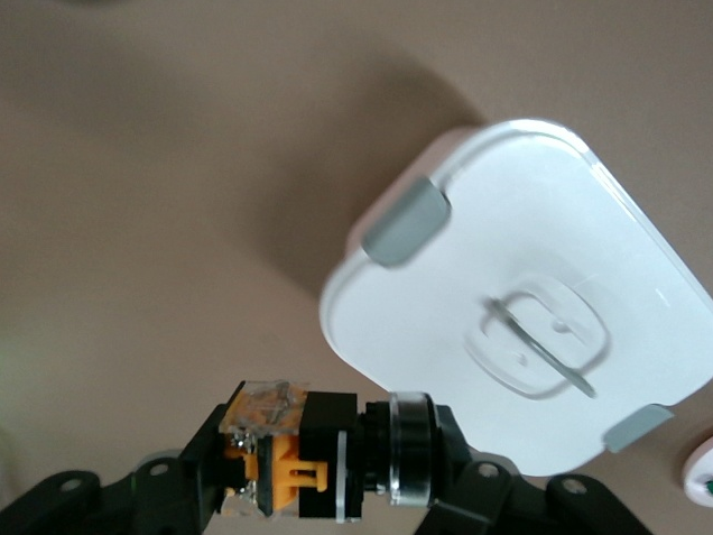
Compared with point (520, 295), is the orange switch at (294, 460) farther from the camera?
no
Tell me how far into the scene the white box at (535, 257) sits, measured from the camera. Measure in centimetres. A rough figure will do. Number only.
32
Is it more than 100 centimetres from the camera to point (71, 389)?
no
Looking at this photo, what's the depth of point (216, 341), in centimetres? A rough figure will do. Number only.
52
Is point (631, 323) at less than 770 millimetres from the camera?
yes
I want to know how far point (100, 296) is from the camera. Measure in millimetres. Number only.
485
